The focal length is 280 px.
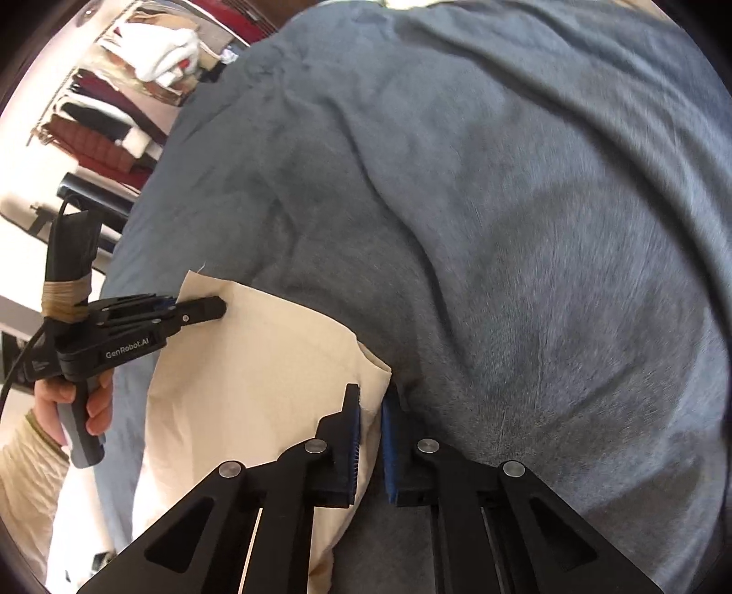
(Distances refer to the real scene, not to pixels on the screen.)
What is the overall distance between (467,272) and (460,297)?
0.036ft

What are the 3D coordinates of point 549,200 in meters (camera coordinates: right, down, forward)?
(0.076, -0.048, 0.095)

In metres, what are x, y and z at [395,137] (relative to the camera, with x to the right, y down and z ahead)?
(0.016, -0.109, 0.148)

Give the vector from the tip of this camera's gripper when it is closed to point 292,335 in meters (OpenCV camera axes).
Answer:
(-0.041, -0.026, 0.011)

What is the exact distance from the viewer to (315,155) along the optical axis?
7.11 inches

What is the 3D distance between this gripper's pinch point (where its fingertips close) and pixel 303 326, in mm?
47

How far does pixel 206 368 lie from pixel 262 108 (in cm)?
36.4

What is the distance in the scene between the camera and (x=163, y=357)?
0.527 ft

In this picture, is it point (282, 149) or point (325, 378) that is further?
point (282, 149)

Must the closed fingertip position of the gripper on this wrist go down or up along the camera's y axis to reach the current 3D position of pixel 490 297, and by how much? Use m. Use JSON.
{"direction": "up", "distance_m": 0.043}

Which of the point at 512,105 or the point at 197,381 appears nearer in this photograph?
the point at 512,105

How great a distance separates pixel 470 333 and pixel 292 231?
0.132m

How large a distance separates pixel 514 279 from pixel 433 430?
0.214ft

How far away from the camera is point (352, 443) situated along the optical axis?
0.077 meters

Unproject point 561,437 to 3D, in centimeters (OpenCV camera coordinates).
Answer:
(6.5, 4.2, 7.3)

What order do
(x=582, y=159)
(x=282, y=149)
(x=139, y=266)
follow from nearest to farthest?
(x=582, y=159) < (x=282, y=149) < (x=139, y=266)

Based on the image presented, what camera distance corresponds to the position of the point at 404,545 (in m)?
0.091

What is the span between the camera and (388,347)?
0.120 m

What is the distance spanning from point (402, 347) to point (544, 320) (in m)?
0.058

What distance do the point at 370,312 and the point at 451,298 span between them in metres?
0.039

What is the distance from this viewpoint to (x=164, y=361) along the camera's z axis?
0.161 m

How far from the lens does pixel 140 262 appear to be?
0.418 meters

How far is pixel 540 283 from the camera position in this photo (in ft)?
0.298

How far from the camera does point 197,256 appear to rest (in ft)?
0.829

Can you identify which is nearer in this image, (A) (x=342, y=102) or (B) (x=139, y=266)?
(A) (x=342, y=102)

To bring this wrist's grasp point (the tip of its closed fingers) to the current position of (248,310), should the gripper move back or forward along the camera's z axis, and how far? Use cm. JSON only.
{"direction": "forward", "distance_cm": 3.6}

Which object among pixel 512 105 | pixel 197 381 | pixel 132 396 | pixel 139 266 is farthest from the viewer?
pixel 139 266
